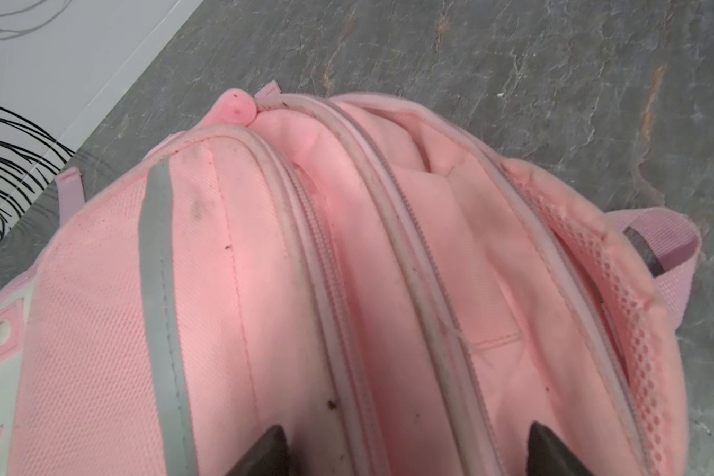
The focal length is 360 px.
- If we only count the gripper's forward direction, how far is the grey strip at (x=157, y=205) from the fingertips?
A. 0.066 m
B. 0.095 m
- A
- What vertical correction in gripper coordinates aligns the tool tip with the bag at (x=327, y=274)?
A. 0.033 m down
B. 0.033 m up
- B
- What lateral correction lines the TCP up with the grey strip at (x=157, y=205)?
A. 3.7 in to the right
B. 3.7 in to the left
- B
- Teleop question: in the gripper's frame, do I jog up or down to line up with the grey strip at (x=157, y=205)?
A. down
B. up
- B
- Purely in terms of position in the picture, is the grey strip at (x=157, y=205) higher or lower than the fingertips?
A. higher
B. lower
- A
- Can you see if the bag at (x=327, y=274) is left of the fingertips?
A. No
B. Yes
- B
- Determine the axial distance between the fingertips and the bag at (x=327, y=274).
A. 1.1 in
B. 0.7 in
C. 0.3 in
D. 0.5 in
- A
